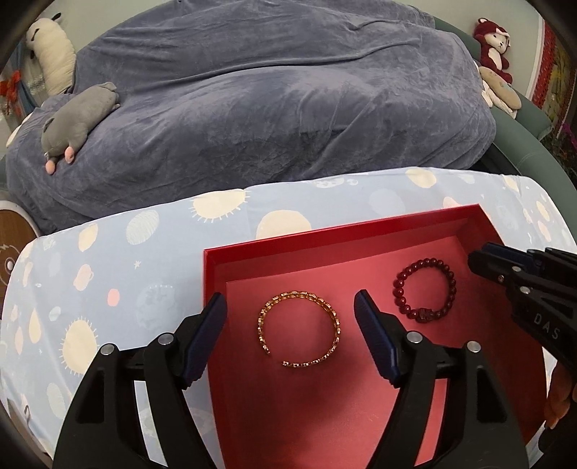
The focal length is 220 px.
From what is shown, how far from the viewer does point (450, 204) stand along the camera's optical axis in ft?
0.73

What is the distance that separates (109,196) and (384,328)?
0.82 metres

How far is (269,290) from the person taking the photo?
0.551ft

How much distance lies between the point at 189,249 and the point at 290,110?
0.51 metres

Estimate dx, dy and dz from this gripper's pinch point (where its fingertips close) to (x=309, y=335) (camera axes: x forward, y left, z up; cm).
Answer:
(1.7, -1.5, -3.8)

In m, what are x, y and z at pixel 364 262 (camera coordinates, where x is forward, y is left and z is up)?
(0.179, -0.063, -0.024)

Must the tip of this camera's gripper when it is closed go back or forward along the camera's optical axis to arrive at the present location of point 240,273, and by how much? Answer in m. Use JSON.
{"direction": "forward", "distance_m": 0.034}

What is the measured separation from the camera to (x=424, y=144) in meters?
0.65

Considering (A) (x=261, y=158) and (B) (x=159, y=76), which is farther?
(B) (x=159, y=76)

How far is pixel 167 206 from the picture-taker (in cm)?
22.7

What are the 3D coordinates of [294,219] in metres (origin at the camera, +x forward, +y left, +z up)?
(0.210, -0.005, 0.014)

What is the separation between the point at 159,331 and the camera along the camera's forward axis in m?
0.15

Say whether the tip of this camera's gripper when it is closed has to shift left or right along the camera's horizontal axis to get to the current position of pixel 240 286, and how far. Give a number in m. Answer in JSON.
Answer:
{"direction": "left", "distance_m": 0.038}

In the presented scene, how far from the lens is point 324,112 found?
556mm

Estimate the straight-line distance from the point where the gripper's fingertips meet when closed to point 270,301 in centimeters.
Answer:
3.6

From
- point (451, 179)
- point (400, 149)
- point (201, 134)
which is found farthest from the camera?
point (400, 149)

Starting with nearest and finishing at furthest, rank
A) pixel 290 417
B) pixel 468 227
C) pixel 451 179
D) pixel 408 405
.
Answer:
pixel 408 405 → pixel 290 417 → pixel 468 227 → pixel 451 179

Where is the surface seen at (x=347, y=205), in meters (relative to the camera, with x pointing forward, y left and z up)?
(0.220, -0.059, 0.029)

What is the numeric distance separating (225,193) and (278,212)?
0.221ft

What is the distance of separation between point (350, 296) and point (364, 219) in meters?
0.08

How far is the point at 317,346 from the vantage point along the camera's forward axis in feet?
0.47

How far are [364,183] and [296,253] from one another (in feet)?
0.45

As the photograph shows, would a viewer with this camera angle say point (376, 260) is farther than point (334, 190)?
No

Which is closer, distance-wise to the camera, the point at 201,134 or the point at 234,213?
the point at 234,213

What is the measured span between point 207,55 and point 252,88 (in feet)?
1.32

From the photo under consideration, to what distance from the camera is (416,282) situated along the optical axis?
16.6 cm

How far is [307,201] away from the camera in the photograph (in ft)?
0.73
